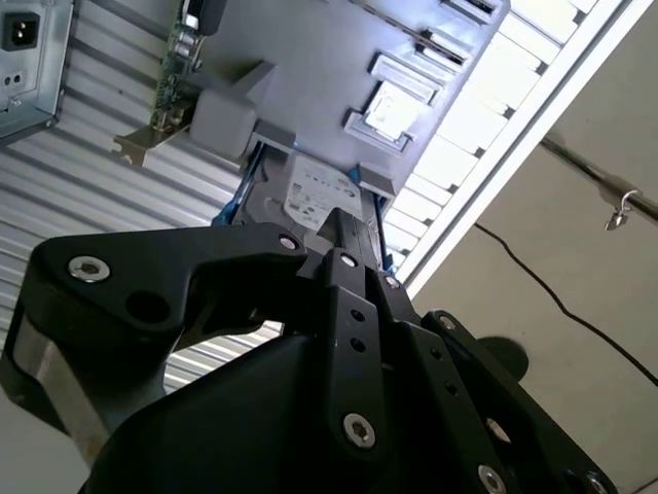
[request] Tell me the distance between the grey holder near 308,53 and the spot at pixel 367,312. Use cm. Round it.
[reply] Straight line: 27cm.
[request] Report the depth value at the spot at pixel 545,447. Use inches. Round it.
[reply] Approximately 3in.
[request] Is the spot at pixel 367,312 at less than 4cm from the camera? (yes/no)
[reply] No.
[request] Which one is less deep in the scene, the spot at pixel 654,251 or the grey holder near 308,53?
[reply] The grey holder near 308,53, it seems.
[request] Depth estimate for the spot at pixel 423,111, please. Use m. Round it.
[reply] Somewhere near 0.33m.
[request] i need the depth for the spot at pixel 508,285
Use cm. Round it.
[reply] That's 142cm.
